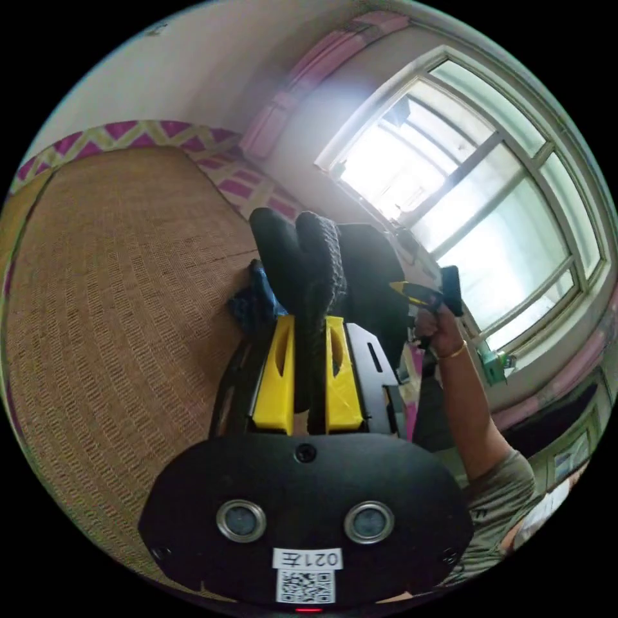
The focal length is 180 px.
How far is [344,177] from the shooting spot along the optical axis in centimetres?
108.7

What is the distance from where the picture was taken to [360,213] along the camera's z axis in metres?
1.058

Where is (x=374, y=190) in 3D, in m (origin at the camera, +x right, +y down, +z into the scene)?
(0.435, -0.874, 1.059)

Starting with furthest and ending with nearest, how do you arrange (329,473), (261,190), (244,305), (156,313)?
(261,190) > (244,305) > (156,313) > (329,473)

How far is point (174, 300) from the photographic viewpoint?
0.321 metres

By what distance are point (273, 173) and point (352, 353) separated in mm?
1581

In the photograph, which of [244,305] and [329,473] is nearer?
[329,473]

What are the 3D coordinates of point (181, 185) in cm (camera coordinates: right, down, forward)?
(-53.7, -53.3, 51.8)

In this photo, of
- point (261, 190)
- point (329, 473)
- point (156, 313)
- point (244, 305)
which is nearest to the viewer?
point (329, 473)

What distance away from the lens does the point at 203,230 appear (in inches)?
18.58

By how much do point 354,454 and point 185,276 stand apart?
464 millimetres

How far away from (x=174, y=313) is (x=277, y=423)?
0.367 metres

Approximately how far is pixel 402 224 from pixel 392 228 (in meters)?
0.079

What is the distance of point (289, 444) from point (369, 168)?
1.476 metres

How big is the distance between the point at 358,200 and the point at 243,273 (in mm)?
1002

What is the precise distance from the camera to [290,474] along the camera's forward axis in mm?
40

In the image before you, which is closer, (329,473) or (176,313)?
(329,473)

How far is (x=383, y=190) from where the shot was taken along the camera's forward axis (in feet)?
3.394

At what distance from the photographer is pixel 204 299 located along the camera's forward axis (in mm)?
368

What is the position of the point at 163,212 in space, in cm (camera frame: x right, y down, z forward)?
(-47.2, -32.4, 40.5)

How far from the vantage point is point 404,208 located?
1.024m

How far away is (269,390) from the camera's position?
0.236ft

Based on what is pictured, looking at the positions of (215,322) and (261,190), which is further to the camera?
(261,190)
